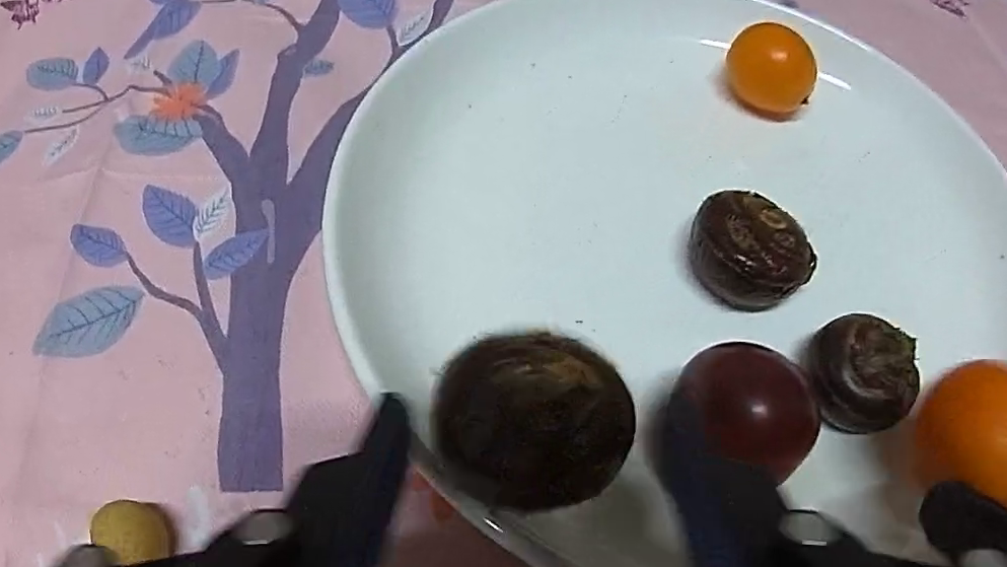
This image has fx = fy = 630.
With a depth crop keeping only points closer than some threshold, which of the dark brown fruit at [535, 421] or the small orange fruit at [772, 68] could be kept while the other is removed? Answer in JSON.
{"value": "the dark brown fruit"}
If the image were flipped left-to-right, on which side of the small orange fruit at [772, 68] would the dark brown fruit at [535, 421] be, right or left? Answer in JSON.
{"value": "right"}
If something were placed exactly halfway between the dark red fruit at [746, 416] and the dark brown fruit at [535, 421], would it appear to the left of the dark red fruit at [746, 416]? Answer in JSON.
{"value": "yes"}
